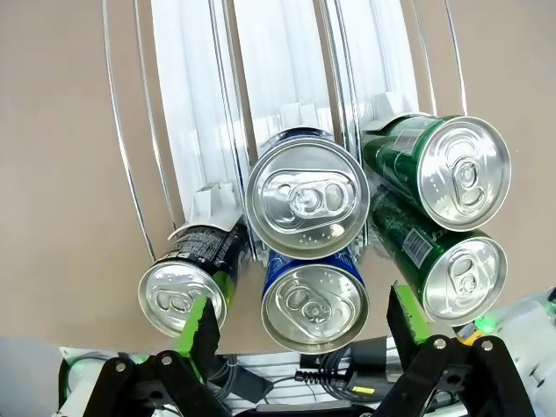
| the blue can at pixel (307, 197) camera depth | 12.7 cm |
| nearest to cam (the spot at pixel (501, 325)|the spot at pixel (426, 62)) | The spot at pixel (426, 62) |
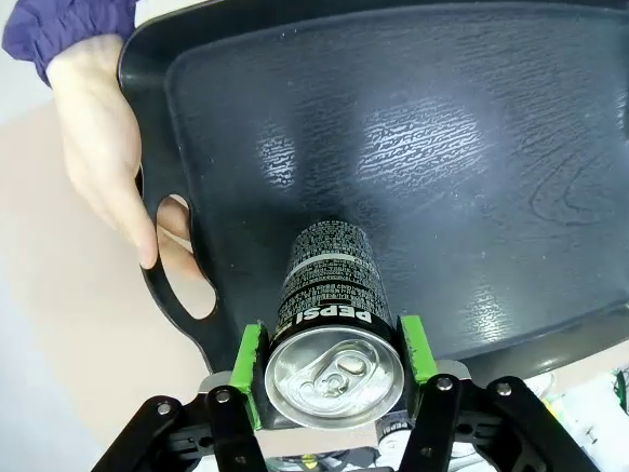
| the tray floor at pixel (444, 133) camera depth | 24.2 cm |
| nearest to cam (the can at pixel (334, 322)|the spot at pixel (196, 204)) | The can at pixel (334, 322) |
